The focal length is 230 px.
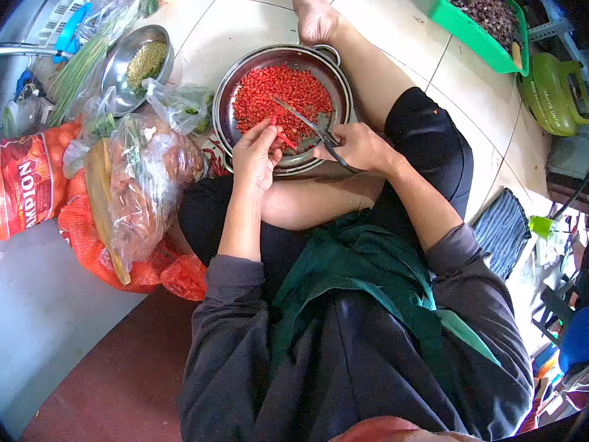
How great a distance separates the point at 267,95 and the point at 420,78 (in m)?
0.356

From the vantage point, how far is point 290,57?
38.8cm

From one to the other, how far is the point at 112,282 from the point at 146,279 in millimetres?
98

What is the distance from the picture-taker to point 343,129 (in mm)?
323

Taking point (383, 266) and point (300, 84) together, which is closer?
point (383, 266)

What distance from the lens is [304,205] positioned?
0.414m

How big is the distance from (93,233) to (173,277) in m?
0.263

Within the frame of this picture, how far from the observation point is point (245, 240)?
13.59 inches

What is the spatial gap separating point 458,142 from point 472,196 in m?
0.264

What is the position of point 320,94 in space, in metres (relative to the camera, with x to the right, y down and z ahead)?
(0.056, -0.265, 0.420)

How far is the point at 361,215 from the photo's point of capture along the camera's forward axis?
1.389ft

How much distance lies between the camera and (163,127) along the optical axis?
37.8cm

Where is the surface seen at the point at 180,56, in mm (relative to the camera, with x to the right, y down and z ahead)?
(-283, -422, 407)

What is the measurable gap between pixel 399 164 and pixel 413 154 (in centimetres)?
5.1

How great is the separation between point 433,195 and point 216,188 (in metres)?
0.427

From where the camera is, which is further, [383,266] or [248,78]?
[248,78]

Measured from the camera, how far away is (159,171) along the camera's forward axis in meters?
0.360

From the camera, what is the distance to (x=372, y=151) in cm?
30.5

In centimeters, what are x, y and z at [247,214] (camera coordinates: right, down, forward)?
(-7.1, -1.0, 34.0)

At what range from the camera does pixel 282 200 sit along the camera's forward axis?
1.313ft
